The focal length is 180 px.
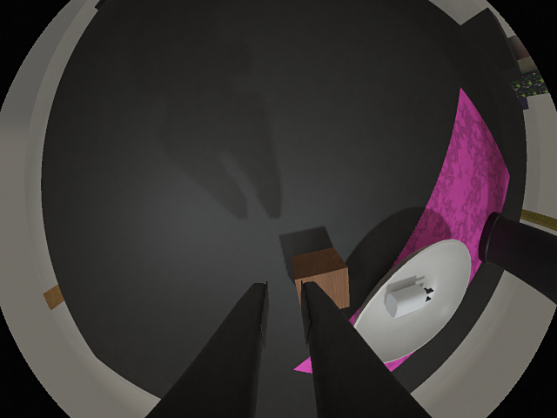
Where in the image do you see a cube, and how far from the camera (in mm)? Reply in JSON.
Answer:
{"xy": [324, 274], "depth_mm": 125}

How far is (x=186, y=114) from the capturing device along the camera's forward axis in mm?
142

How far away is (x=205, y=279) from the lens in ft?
0.564

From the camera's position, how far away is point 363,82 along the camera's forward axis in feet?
0.440

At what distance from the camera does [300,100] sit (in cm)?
14.0

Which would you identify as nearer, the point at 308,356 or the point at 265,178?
the point at 265,178

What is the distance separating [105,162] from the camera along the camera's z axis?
14.9 centimetres

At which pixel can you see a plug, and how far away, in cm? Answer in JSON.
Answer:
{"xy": [406, 300], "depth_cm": 14.6}

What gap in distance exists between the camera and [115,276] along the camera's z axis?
7.01 inches

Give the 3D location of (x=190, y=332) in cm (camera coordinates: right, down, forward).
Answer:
(-12.0, 16.7, 19.0)

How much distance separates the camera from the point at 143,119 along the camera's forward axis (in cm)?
14.1

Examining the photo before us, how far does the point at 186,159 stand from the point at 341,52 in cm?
18.5

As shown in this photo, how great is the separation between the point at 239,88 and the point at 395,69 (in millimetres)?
167

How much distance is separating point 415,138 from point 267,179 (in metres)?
0.159

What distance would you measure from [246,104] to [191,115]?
5.4cm

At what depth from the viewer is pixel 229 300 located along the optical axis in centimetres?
17.7

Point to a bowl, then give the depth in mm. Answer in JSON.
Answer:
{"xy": [423, 322], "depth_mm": 166}

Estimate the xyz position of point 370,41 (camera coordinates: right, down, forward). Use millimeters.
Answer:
(100, -183, 122)

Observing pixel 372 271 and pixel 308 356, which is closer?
pixel 372 271
